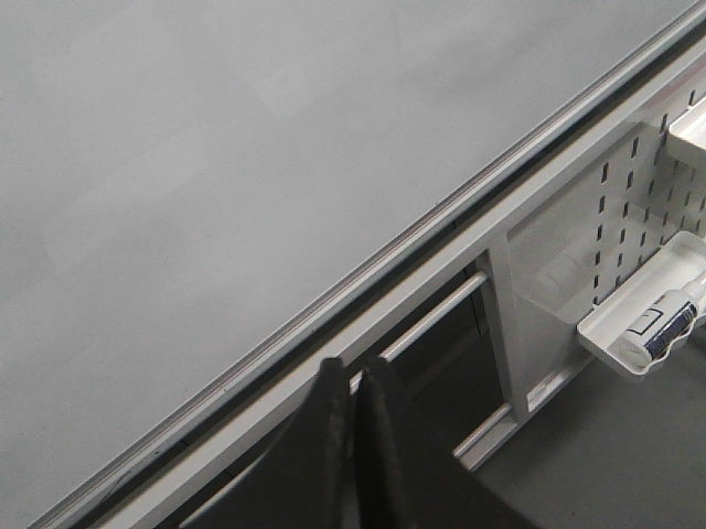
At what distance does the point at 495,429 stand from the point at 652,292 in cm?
24.6

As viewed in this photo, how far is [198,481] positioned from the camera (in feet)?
1.152

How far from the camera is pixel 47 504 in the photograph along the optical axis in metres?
0.292

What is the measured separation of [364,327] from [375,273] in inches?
1.90

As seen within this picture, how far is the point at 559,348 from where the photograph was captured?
64.9 cm

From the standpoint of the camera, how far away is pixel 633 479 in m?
0.932

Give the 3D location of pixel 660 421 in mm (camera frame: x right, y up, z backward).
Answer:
(548, -322, -983)

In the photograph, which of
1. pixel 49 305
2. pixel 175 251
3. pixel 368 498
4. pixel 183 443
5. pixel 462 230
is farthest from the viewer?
pixel 462 230

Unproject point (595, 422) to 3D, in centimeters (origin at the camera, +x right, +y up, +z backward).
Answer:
(44.5, -33.4, -101.4)

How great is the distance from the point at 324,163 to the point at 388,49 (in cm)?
6.5

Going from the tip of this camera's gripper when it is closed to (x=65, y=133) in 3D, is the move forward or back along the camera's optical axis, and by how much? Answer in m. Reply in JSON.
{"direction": "forward", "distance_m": 0.087}

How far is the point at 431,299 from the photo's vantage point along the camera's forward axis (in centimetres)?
42.2

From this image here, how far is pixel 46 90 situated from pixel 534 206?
13.32 inches

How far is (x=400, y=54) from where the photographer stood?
0.276m

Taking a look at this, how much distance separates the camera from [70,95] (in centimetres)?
19.8

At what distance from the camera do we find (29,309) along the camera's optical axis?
0.755 feet

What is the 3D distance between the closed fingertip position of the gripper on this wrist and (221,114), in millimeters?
158

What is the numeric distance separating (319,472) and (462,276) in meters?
0.377

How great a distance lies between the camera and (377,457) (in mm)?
77

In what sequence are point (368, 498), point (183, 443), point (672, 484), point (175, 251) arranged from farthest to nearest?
point (672, 484)
point (183, 443)
point (175, 251)
point (368, 498)

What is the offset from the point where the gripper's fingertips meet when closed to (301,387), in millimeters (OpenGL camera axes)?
(-34, -64, -246)

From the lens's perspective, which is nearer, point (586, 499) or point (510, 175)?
point (510, 175)

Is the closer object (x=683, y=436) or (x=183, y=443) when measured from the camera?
(x=183, y=443)

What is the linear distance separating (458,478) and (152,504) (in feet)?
1.076

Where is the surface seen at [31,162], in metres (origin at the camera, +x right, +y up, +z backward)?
(-0.119, 0.029, -0.202)

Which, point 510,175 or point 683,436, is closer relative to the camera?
point 510,175

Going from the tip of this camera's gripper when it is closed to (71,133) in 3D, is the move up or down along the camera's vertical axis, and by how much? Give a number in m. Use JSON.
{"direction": "up", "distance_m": 0.073}
